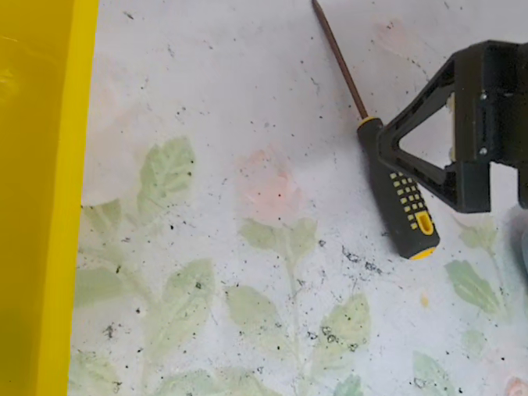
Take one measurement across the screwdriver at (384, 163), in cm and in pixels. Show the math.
Real span: about 17.8 cm
Opposite edges: (317, 1), (423, 257)
Span in the image = sqrt((423 - 317)^2 + (257 - 1)^2) = 277 px
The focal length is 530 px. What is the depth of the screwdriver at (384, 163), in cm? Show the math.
Distance from the camera = focal length * real span / span in the image = 530 * 17.8 / 277 = 34.1 cm
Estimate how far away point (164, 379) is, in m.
0.255
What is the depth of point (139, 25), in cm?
29.7
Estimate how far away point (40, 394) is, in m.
0.170
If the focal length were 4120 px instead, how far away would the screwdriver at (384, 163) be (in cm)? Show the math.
Distance from the camera = focal length * real span / span in the image = 4120 * 17.8 / 277 = 264.8 cm
